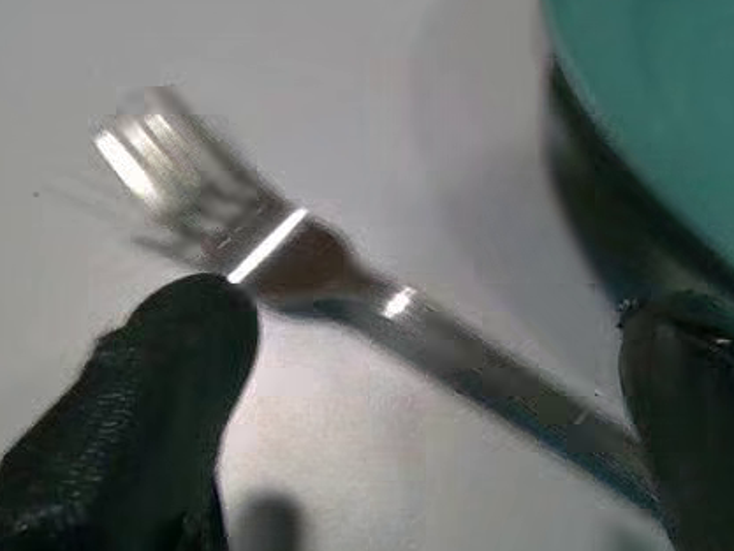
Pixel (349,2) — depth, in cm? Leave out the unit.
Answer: 20.9
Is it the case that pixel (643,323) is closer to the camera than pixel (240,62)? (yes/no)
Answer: yes
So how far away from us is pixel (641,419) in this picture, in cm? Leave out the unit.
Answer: 9.7
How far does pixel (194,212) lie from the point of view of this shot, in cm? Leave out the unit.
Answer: 16.2
